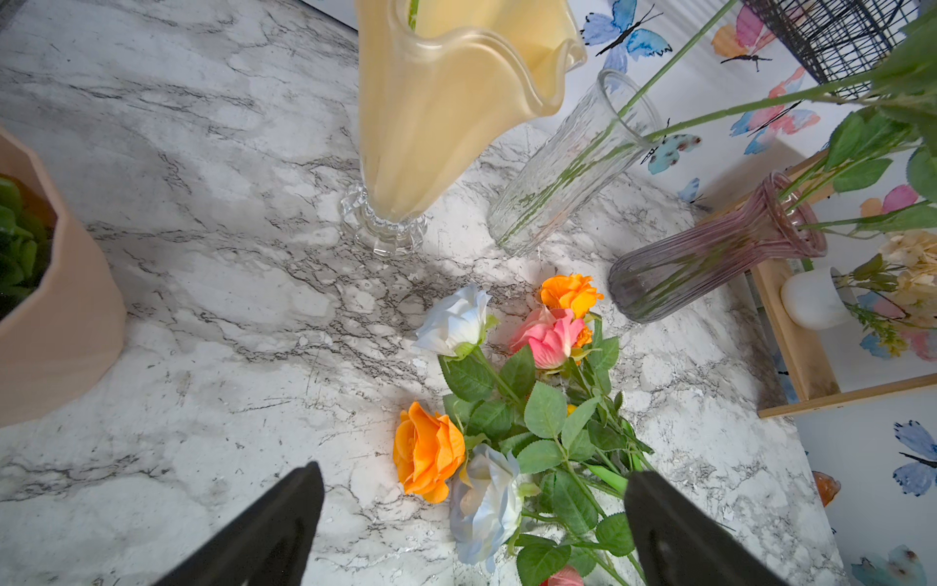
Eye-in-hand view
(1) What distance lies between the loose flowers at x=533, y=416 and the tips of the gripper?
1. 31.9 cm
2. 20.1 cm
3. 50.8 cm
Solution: 2. 20.1 cm
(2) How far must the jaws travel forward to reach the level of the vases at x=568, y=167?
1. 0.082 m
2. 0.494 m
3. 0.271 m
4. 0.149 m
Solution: 3. 0.271 m
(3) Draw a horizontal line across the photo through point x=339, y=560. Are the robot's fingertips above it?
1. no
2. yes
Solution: 2. yes
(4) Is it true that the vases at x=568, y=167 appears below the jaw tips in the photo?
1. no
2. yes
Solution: 1. no
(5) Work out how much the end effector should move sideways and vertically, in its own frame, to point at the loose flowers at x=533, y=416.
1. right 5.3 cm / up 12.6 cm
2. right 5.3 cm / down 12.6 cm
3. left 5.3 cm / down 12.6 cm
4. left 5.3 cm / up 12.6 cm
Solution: 2. right 5.3 cm / down 12.6 cm
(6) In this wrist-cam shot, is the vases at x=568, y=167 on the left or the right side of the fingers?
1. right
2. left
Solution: 1. right
